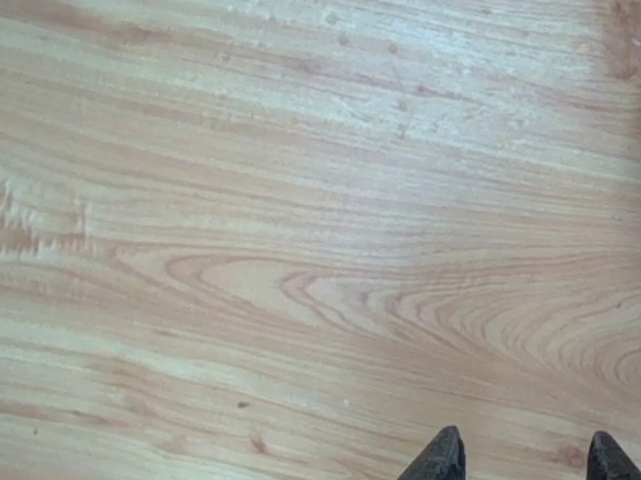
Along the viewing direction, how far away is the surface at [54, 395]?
0.394 meters
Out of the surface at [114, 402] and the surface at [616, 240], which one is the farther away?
the surface at [114, 402]
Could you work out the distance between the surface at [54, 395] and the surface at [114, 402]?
0.025 meters
